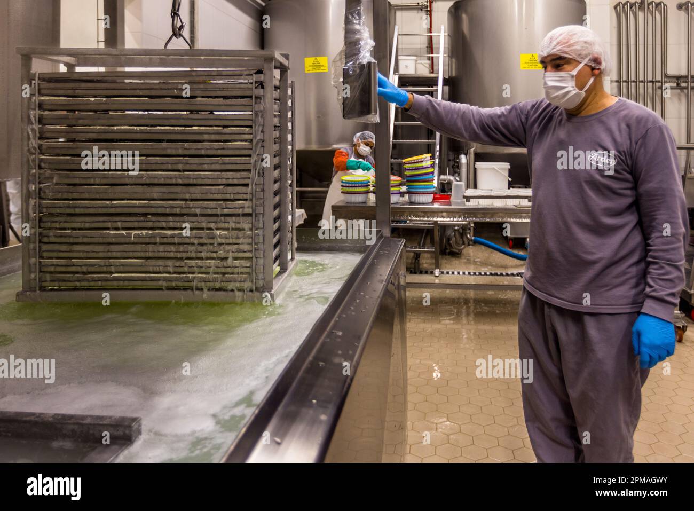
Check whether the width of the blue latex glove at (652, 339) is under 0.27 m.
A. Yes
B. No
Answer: A. Yes
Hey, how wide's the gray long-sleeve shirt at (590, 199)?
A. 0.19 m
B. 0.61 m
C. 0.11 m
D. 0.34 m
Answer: B. 0.61 m
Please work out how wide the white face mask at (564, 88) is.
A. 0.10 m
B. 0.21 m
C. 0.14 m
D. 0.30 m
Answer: C. 0.14 m
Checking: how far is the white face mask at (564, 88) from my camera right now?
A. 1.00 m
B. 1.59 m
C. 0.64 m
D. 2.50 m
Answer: D. 2.50 m
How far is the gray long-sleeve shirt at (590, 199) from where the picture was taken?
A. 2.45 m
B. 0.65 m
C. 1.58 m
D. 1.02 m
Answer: A. 2.45 m
